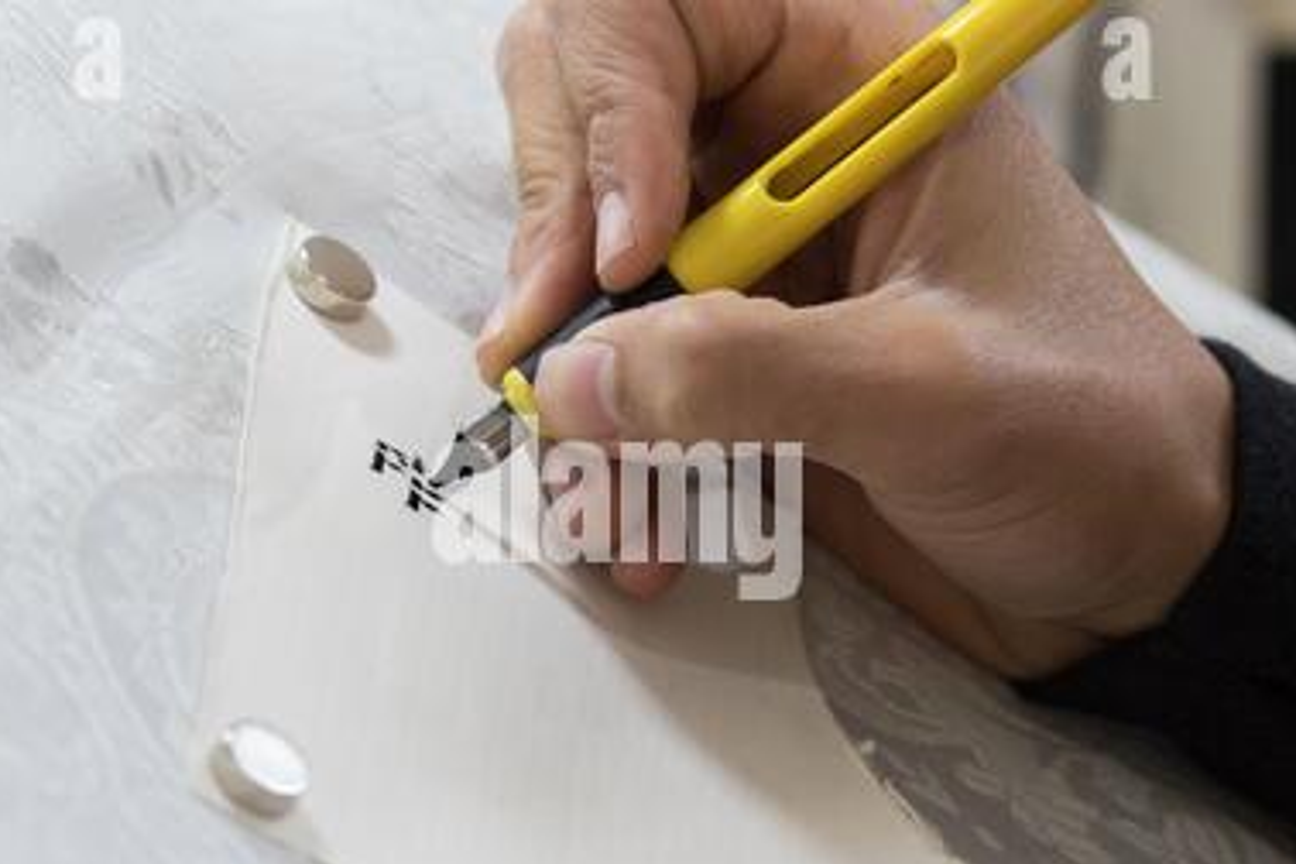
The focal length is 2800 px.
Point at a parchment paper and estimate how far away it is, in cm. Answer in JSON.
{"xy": [577, 738], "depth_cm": 43.6}
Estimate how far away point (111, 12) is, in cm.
48.5
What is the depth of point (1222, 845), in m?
0.49
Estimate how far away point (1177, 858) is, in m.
0.48
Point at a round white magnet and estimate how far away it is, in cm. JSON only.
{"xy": [258, 769], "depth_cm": 40.4}
